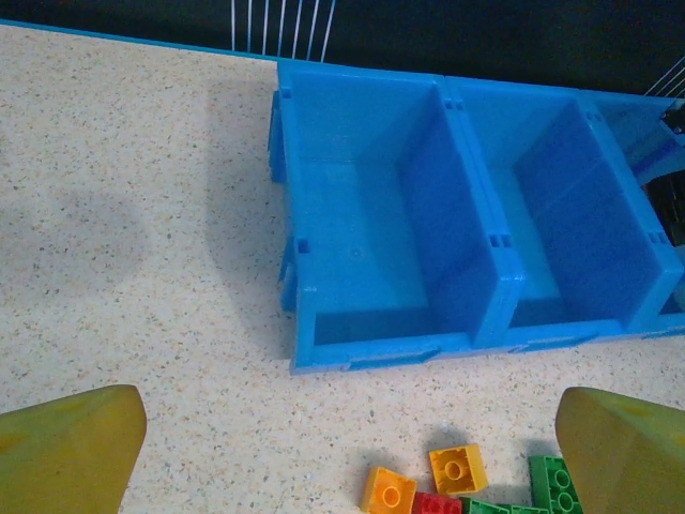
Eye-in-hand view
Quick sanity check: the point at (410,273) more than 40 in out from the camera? Nope.
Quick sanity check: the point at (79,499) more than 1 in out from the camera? Yep.
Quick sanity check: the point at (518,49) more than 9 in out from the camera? Yep.
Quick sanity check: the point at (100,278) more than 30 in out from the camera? Nope.
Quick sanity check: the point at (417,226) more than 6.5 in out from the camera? Yep.
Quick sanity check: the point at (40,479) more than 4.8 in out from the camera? Nope.
